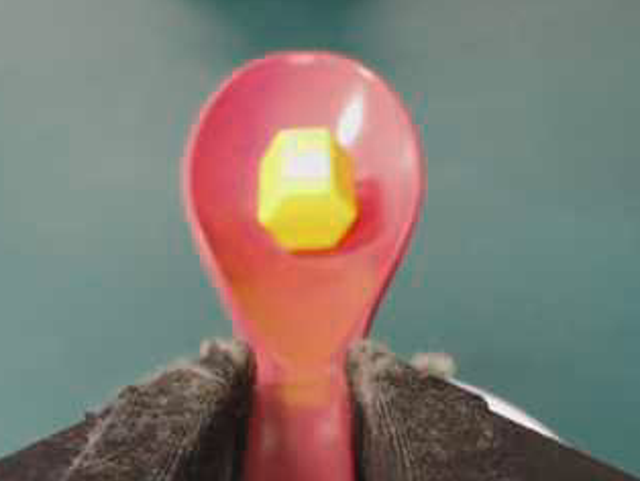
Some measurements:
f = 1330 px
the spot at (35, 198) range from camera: 0.541 m.
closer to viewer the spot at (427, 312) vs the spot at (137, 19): The spot at (427, 312).
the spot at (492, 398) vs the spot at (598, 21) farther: The spot at (598, 21).
